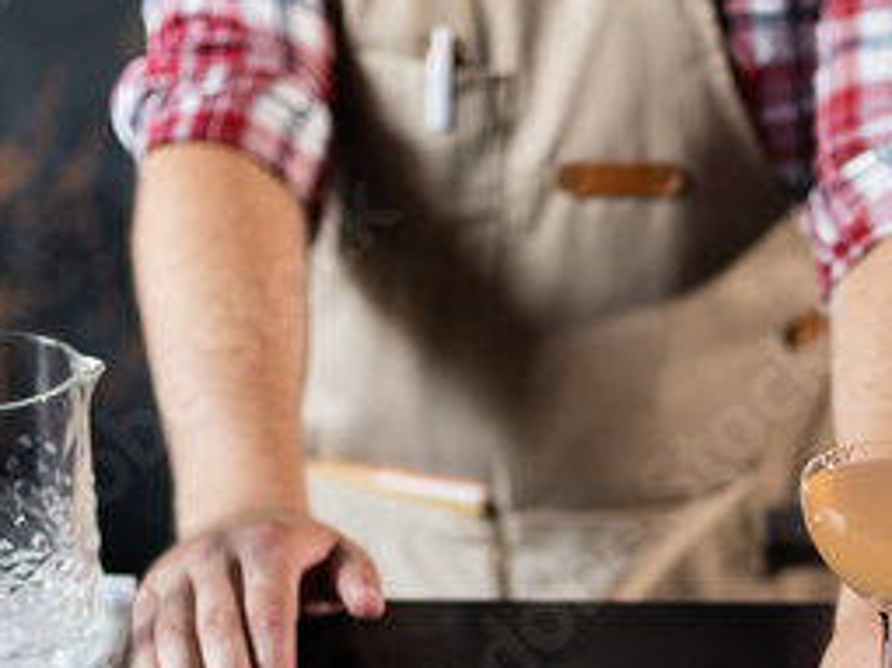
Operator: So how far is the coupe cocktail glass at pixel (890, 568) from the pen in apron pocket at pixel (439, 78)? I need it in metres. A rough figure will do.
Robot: 0.6m
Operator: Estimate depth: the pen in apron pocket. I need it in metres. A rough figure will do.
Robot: 1.7m
